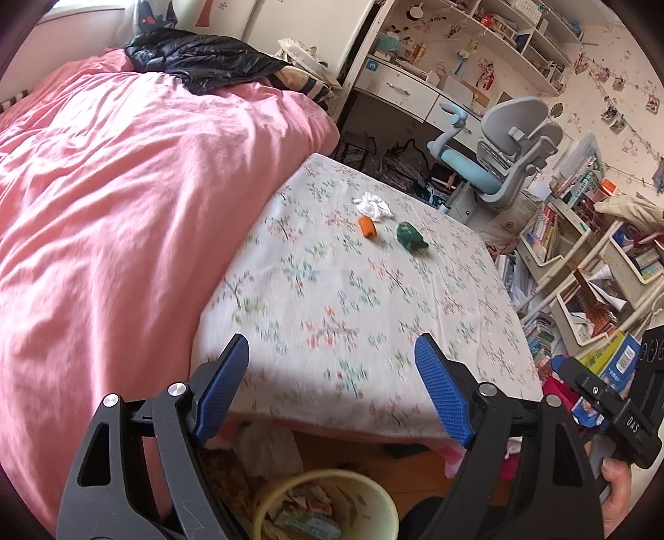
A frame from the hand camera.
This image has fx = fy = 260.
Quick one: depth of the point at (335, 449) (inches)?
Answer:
20.1 inches
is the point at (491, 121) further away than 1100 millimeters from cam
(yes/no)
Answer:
no
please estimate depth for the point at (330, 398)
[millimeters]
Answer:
203 millimeters
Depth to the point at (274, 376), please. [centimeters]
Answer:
19.4 centimeters
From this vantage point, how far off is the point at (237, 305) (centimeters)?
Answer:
21.5 centimeters
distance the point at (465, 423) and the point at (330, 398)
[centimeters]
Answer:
16.3 centimeters
